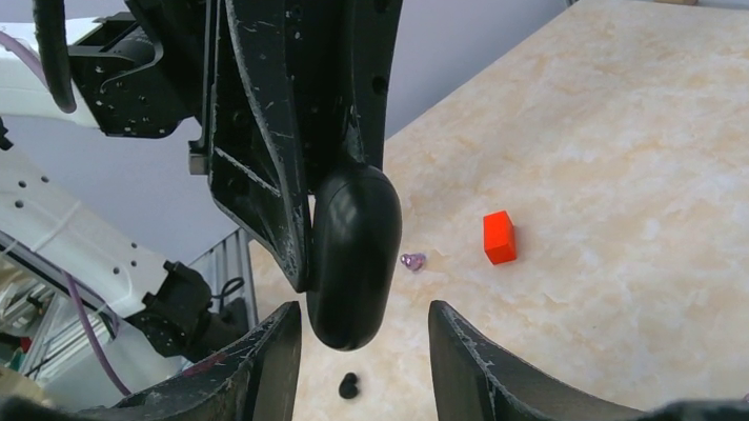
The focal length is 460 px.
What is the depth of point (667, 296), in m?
0.354
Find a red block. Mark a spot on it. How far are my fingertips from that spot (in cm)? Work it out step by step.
Where the fingertips would meet: pixel (365, 311), depth ≈ 14.9 cm
Red block: pixel (500, 244), depth ≈ 44.9 cm
Ahead = object depth - fingertip depth = 44.9 - 14.9 = 30.0 cm
Right of the fingertips ≈ 12.4 cm
Down from the fingertips ≈ -2.4 cm
Straight-line distance = √(ahead² + right² + down²) = √(30.0² + 12.4² + (-2.4)²) = 32.6 cm
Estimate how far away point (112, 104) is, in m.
0.279
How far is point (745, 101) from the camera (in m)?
0.437
